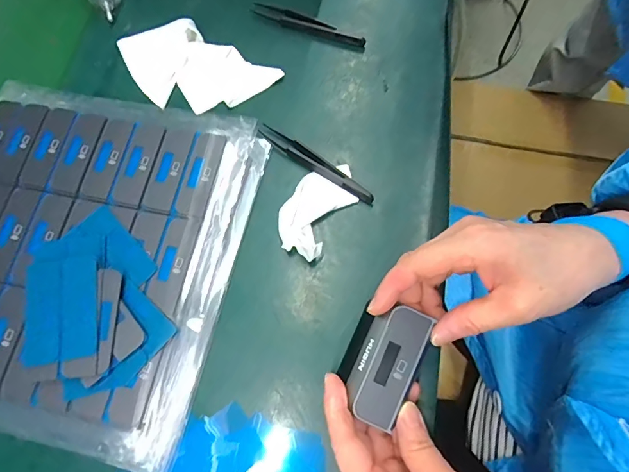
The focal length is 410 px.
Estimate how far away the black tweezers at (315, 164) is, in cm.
33.9
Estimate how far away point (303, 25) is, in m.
0.379
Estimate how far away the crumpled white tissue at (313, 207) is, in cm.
32.4
